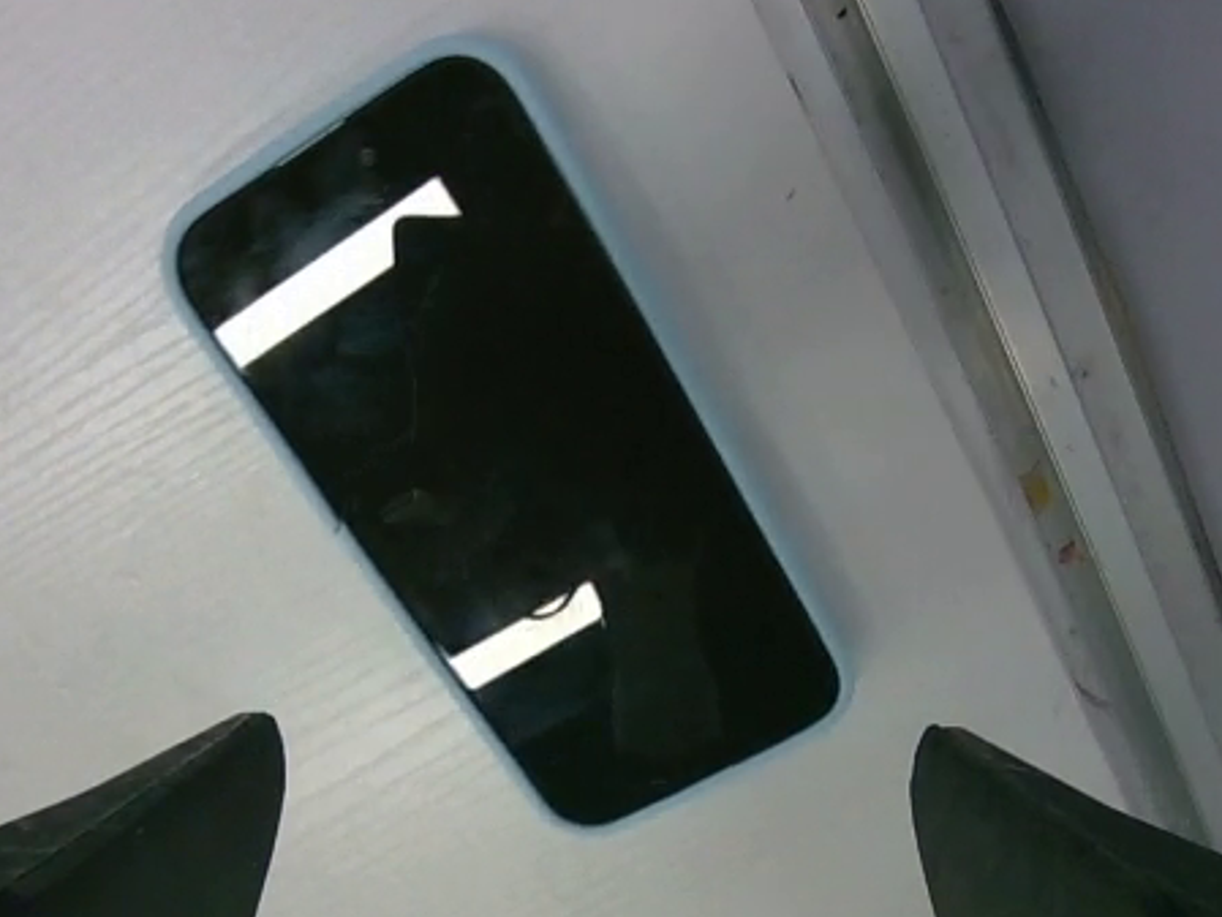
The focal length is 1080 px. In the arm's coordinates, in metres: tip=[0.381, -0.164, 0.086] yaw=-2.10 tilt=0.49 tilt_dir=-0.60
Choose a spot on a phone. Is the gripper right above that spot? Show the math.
Phone: pixel (409, 287)
Going straight down, the gripper lands at: (589, 569)
Gap right in the picture ≈ -0.032 m
Gap up in the picture ≈ 0.055 m
Picture right, in the arm's axes = (cos(yaw), sin(yaw)) = (cos(-2.10), sin(-2.10)) = (-0.505, -0.863)
Picture up, in the arm's axes = (-sin(yaw), cos(yaw)) = (0.863, -0.505)
Move = gap right · picture right + gap up · picture up = -0.032 · (-0.505, -0.863) + 0.055 · (0.863, -0.505) = (0.064, 0.000) m
Target = tip + move = (0.381, -0.164) + (0.064, 0.000) = (0.445, -0.164) m
Distance to move = √(0.064² + 0.000²) = 0.064 m
Lined up (within 0.02 m)? 0.064 ≥ 0.02, so no
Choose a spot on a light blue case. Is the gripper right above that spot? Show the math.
Light blue case: pixel (455, 47)
Going straight down, the gripper lands at: (589, 569)
Gap right in the picture ≈ -0.022 m
Gap up in the picture ≈ 0.094 m
Picture right, in the arm's axes = (cos(yaw), sin(yaw)) = (cos(-2.10), sin(-2.10)) = (-0.505, -0.863)
Picture up, in the arm's axes = (-sin(yaw), cos(yaw)) = (0.863, -0.505)
Move = gap right · picture right + gap up · picture up = -0.022 · (-0.505, -0.863) + 0.094 · (0.863, -0.505) = (0.092, -0.028) m
Target = tip + move = (0.381, -0.164) + (0.092, -0.028) = (0.473, -0.192) m
Distance to move = √(0.092² + (-0.028)²) = 0.096 m
Lined up (within 0.02 m)? 0.096 ≥ 0.02, so no
